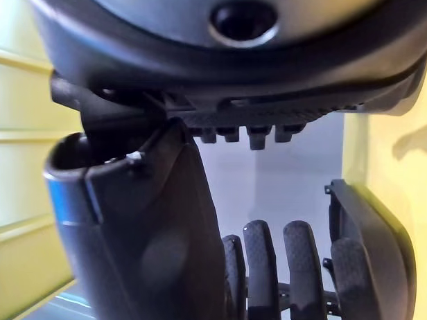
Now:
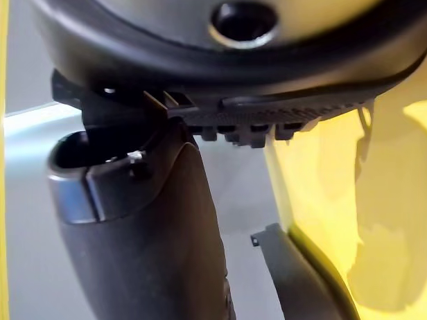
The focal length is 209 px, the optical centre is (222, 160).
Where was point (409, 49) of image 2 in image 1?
on the gripper
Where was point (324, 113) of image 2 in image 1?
on the gripper
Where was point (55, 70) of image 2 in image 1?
on the gripper
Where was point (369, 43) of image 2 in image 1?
on the gripper
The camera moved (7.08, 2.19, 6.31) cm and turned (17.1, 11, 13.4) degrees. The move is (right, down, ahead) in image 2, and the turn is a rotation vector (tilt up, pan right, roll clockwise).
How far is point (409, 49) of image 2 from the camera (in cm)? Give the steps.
In image 1: it moves with the camera, so can't triangulate
Depth ~ 5.3 cm
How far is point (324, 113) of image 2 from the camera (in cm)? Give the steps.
In image 1: it moves with the camera, so can't triangulate
Depth ~ 7.0 cm
